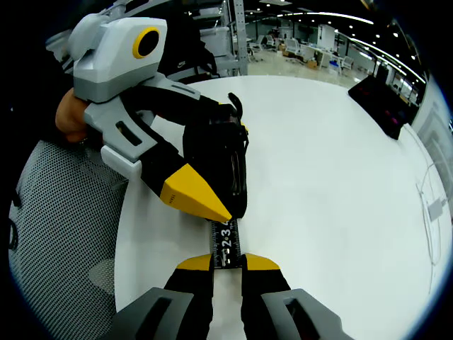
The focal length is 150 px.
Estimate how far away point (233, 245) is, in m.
0.111
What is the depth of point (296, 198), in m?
0.153
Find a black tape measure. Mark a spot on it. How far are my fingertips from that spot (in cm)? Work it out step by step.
Where the fingertips would meet: pixel (232, 249), depth ≈ 12.5 cm
Black tape measure: pixel (225, 233), depth ≈ 11.5 cm
Ahead = object depth - fingertip depth = 11.5 - 12.5 = -1.0 cm
Right of the fingertips ≈ -0.6 cm
Down from the fingertips ≈ -1.9 cm
Straight-line distance = √(ahead² + right² + down²) = √((-1.0)² + (-0.6)² + (-1.9)²) = 2.2 cm
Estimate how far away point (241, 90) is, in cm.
30.8
